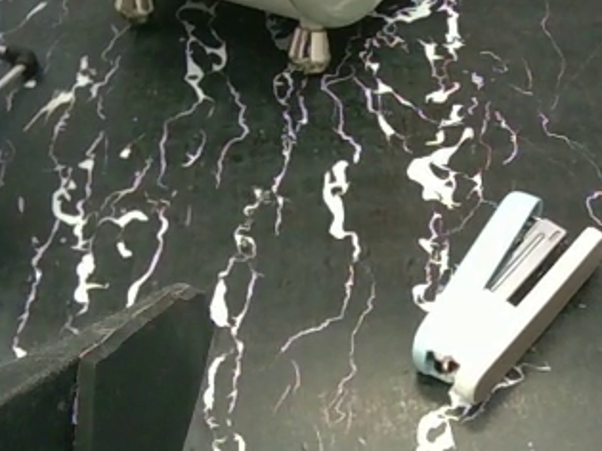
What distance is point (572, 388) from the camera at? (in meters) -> 0.362
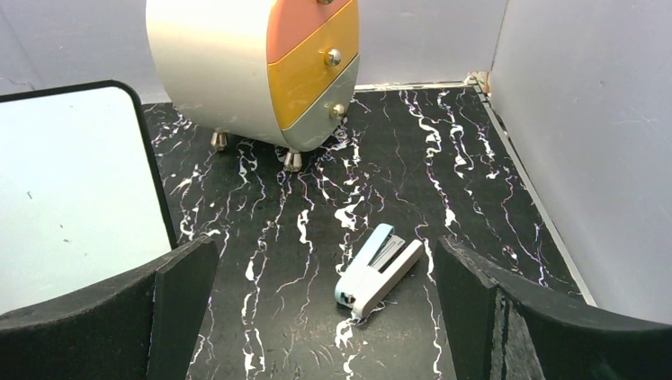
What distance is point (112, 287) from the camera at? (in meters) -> 0.094
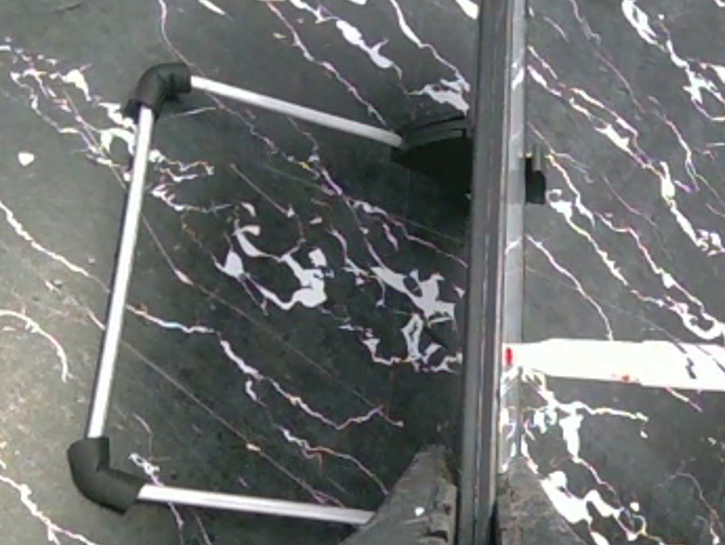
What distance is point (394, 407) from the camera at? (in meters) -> 0.343
